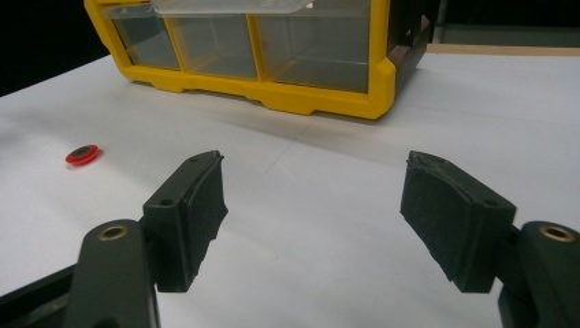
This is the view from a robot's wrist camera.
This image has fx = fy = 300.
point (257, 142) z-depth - 11 inches.
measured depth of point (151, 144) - 11 inches.
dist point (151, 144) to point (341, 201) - 8 inches.
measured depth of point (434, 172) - 3 inches.
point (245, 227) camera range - 8 inches.
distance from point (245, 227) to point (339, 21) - 7 inches.
